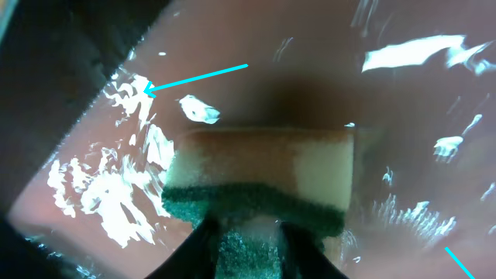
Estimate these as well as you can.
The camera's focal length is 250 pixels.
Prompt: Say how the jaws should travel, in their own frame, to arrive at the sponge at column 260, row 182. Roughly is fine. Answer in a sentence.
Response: Your fingertips get to the sponge at column 260, row 182 if you move the hand 0 inches to the right, 1 inch up and 0 inches back.

